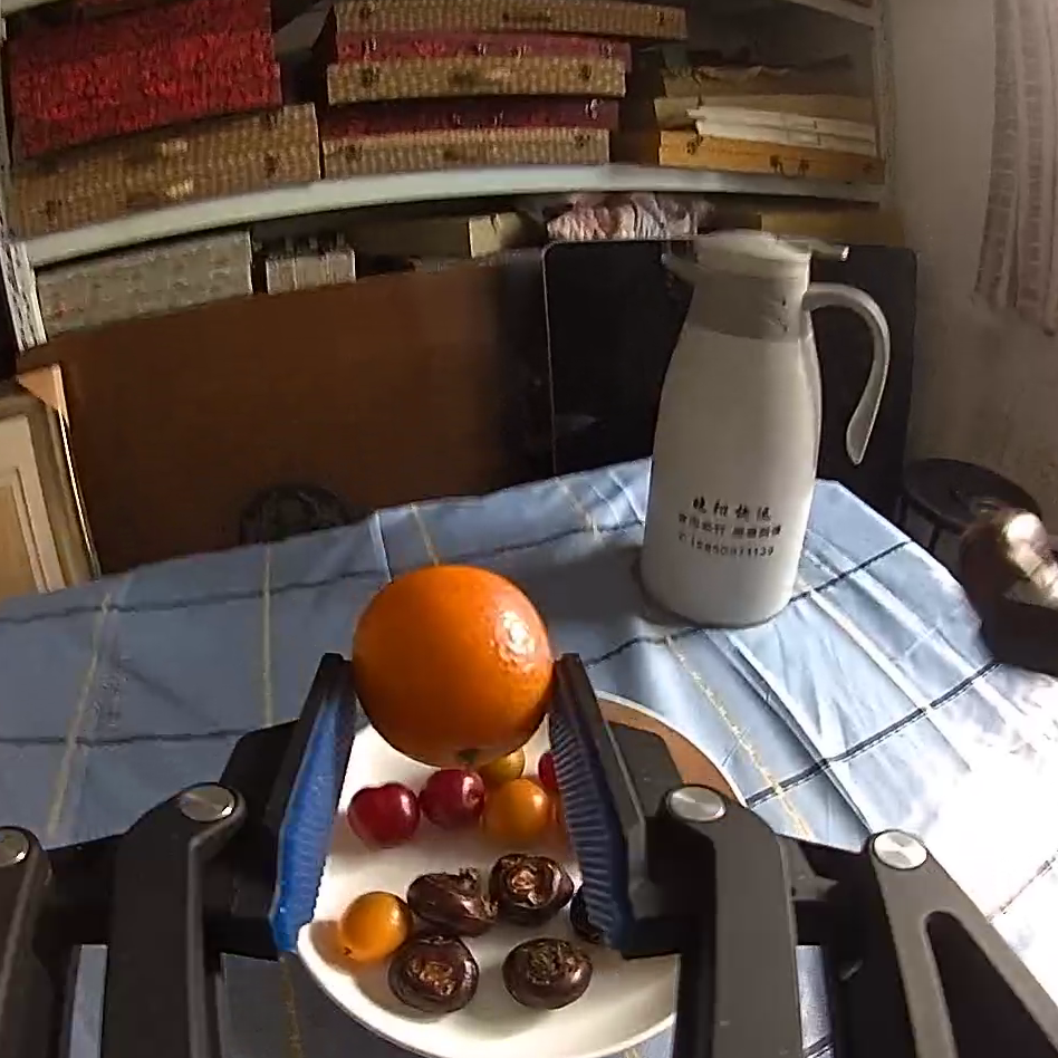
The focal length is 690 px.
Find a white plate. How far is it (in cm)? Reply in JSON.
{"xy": [628, 1002], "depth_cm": 25.9}
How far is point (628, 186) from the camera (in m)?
1.196
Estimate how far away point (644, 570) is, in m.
0.572
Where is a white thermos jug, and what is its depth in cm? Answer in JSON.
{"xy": [734, 459], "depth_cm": 46.5}
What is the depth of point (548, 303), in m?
1.139
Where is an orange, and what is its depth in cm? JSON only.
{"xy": [449, 645], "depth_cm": 10.9}
